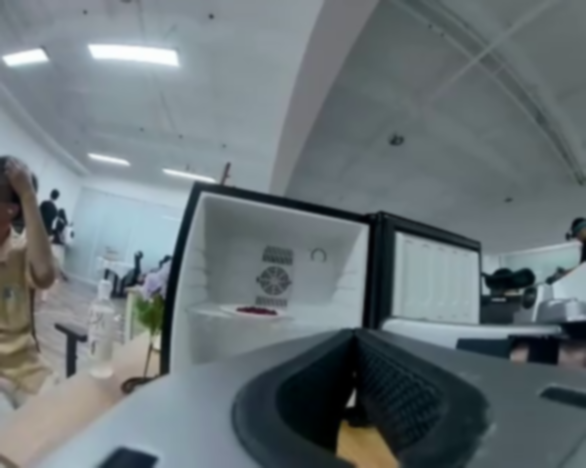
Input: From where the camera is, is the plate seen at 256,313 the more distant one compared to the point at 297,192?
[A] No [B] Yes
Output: [A] No
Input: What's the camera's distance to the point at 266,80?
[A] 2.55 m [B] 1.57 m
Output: [A] 2.55 m
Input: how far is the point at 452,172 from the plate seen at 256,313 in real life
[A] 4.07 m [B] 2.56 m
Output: [A] 4.07 m
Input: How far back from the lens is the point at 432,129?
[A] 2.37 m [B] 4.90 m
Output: [A] 2.37 m
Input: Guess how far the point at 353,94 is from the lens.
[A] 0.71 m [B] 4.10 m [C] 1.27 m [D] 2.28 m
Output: [D] 2.28 m
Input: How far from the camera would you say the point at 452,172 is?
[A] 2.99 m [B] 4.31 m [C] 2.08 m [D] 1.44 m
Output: [A] 2.99 m
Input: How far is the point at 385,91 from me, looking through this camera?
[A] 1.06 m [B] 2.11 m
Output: [B] 2.11 m
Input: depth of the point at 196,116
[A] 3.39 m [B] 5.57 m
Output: [A] 3.39 m
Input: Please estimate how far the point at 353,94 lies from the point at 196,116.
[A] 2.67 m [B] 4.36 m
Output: [A] 2.67 m
